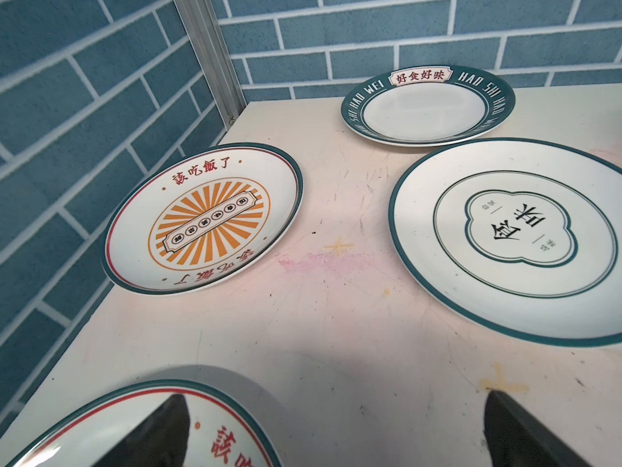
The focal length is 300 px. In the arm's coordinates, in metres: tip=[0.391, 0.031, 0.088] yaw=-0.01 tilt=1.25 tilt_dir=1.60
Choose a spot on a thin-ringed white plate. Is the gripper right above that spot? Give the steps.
Thin-ringed white plate: at (201, 220)
Going straight down, the gripper lands at: (351, 460)
Error right in the image ≈ -0.132 m
Error up in the image ≈ 0.176 m
Image right, in the arm's axes = (cos(yaw), sin(yaw)) = (cos(-0.01), sin(-0.01)) = (1.000, -0.010)
Image up, in the arm's axes = (-sin(yaw), cos(yaw)) = (0.010, 1.000)
Move = error right · image right + error up · image up = -0.132 · (1.000, -0.010) + 0.176 · (0.010, 1.000) = (-0.130, 0.177) m
New position = tip + move = (0.391, 0.031) + (-0.130, 0.177) = (0.261, 0.208) m
Distance to move = √((-0.130)² + 0.177²) = 0.220 m
Lined up (within 0.02 m)? 0.220 ≥ 0.02, so no
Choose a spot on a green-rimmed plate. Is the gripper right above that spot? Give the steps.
Green-rimmed plate: at (419, 106)
Going straight down, the gripper lands at: (351, 460)
Error right in the image ≈ 0.098 m
Error up in the image ≈ 0.315 m
Image right, in the arm's axes = (cos(yaw), sin(yaw)) = (cos(-0.01), sin(-0.01)) = (1.000, -0.010)
Image up, in the arm's axes = (-sin(yaw), cos(yaw)) = (0.010, 1.000)
Move = error right · image right + error up · image up = 0.098 · (1.000, -0.010) + 0.315 · (0.010, 1.000) = (0.101, 0.314) m
New position = tip + move = (0.391, 0.031) + (0.101, 0.314) = (0.492, 0.345) m
Distance to move = √(0.101² + 0.314²) = 0.330 m
Lined up (within 0.02 m)? 0.330 ≥ 0.02, so no
